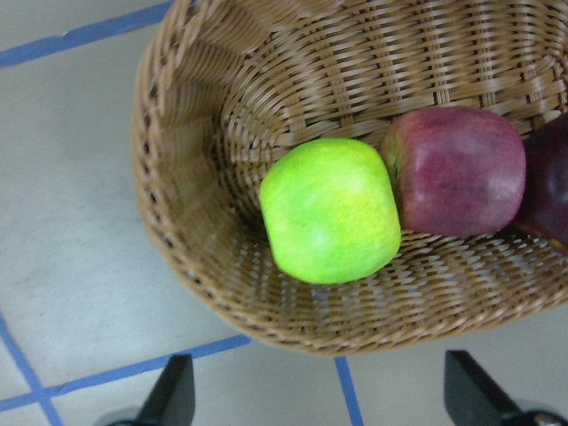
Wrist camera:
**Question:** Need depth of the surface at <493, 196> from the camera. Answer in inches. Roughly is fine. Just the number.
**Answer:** 8

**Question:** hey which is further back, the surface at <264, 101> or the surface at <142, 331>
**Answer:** surface at <142, 331>

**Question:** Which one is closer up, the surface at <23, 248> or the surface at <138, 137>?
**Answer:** surface at <138, 137>

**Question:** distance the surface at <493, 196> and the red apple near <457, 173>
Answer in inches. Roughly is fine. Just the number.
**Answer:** 1

